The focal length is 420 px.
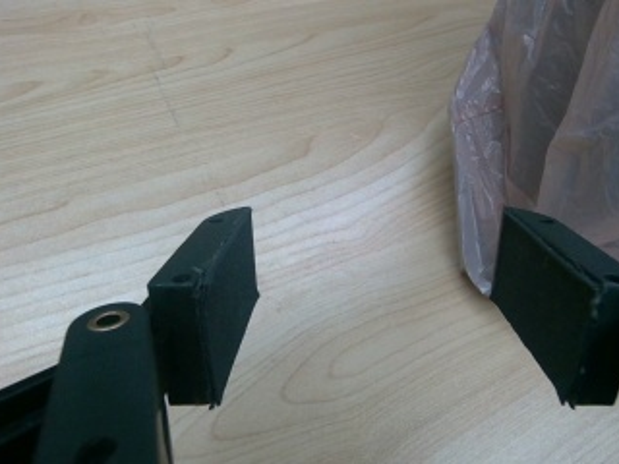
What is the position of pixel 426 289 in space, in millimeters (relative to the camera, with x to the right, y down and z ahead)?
(58, 28, 203)

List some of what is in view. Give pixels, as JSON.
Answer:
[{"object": "bag", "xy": [612, 116]}]

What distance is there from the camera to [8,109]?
24.3 cm

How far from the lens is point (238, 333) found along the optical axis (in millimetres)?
99

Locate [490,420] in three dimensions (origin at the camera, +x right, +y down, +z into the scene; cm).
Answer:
(7.7, 8.0, 17.2)

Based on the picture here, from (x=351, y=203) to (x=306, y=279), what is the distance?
0.172 feet

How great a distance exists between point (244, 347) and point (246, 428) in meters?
0.032

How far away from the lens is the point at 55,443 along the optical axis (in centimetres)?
5.0

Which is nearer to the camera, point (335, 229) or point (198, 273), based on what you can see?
point (198, 273)

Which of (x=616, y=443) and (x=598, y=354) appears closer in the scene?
(x=598, y=354)

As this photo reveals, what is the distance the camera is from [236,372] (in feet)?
0.575

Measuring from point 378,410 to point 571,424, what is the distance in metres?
0.086

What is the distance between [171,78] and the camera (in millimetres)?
270

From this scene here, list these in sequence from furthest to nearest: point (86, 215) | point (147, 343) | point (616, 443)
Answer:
point (86, 215), point (616, 443), point (147, 343)

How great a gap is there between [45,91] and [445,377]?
0.267 metres

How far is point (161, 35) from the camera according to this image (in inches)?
11.53

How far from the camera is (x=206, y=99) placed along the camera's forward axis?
26.2 cm

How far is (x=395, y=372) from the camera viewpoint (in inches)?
7.08
